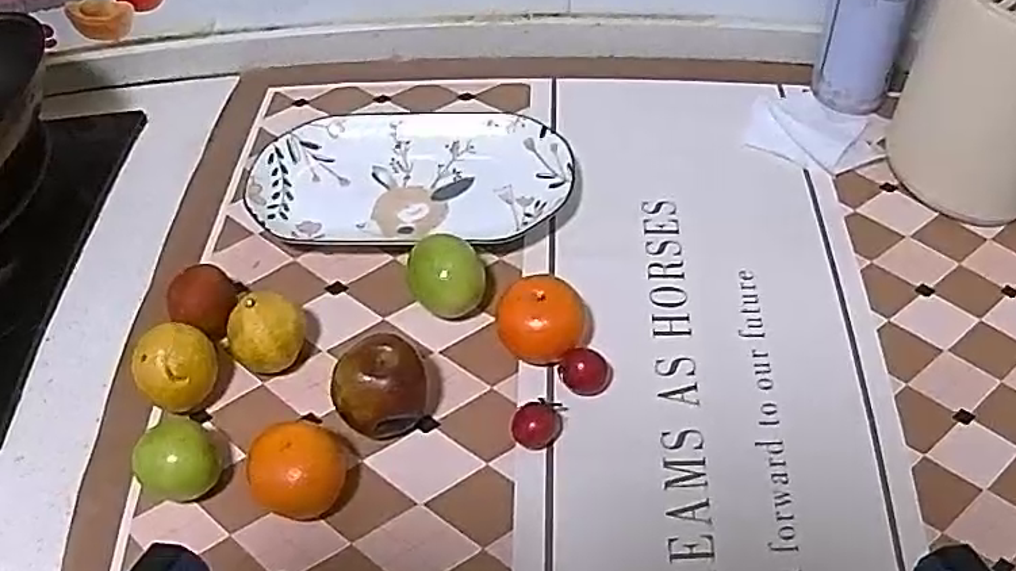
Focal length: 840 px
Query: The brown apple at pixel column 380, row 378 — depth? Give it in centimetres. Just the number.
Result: 52.6
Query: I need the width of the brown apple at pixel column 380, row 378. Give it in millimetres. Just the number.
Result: 63
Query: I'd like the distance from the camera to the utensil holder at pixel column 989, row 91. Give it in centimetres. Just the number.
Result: 59.4
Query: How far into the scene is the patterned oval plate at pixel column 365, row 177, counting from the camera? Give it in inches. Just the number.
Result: 28.0
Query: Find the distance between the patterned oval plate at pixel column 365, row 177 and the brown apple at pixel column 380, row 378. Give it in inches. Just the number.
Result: 9.8
